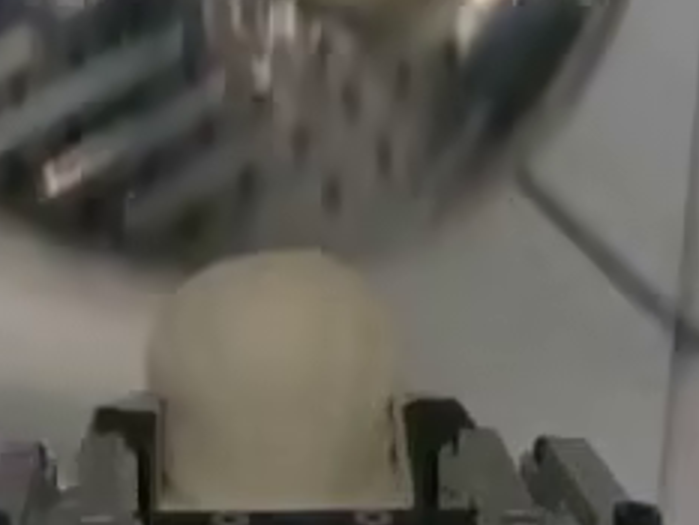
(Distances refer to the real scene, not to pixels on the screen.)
### how far apart the spot at pixel 484,358 and the spot at pixel 583,328
5.9 centimeters

### How far from the camera would you say the spot at pixel 484,358 is?
53.3 centimeters

### I need to know which of the spot at pixel 391,145 and the spot at pixel 673,358 is farther from the camera.
the spot at pixel 673,358

